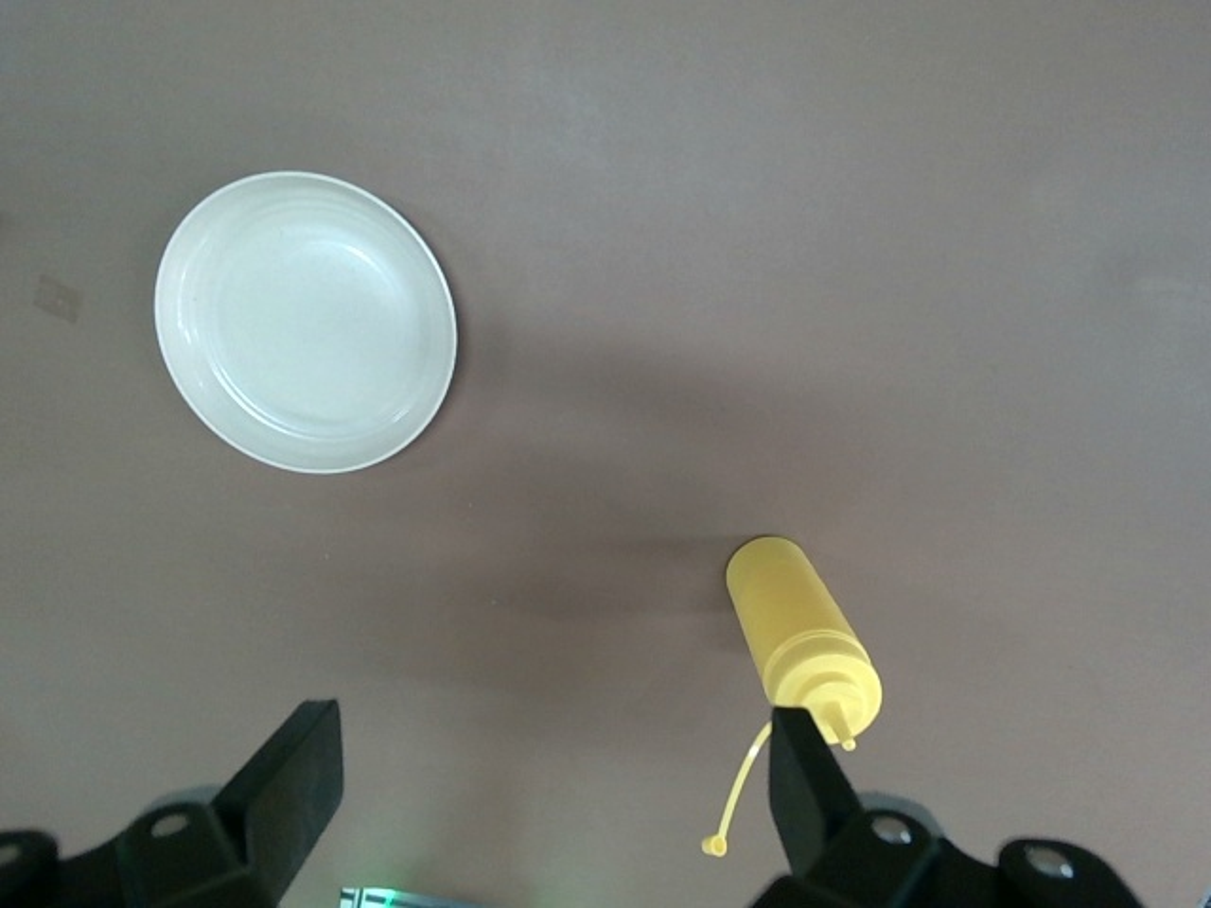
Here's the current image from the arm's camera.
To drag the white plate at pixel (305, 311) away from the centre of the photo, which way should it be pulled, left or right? left
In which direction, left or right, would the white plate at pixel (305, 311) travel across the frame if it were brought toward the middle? right
